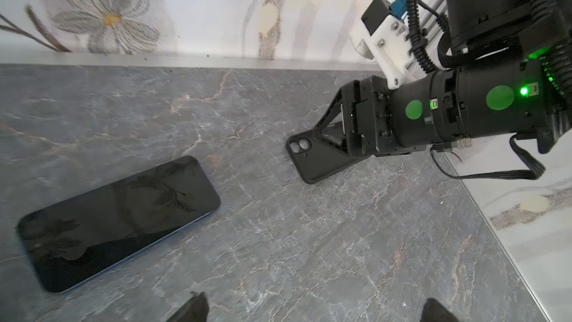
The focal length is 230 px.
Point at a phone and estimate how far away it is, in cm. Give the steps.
Pixel: (92, 230)
Edge pixels: (104, 185), (135, 253)
Size in the image = √((135 − 104)² + (253 − 185)²) = 75 px
Actual size ≈ 7.0 cm
Depth = focal length × actual size ÷ size in the image = 230 × 7.0 ÷ 75 = 21.5 cm
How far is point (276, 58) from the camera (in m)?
0.451
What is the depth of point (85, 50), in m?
0.305
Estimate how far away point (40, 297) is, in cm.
18.5
